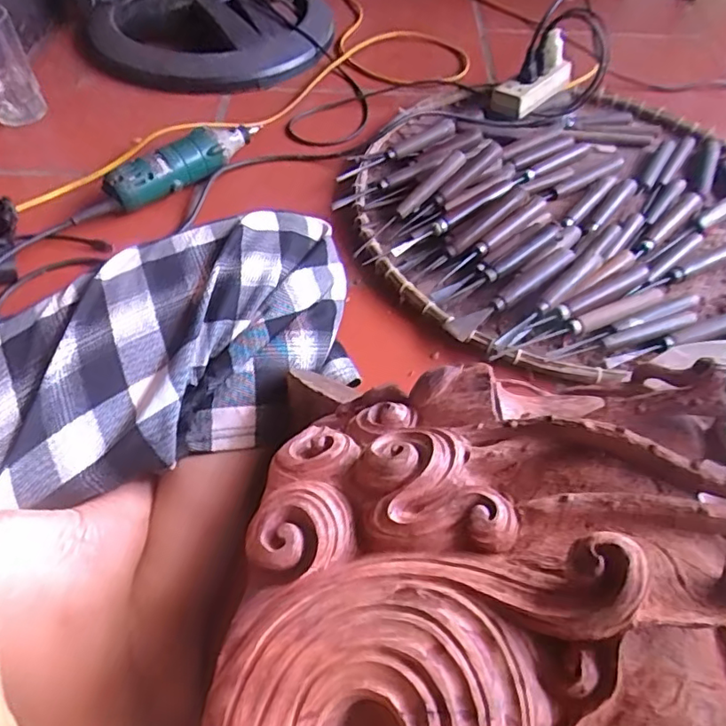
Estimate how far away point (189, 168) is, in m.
0.683
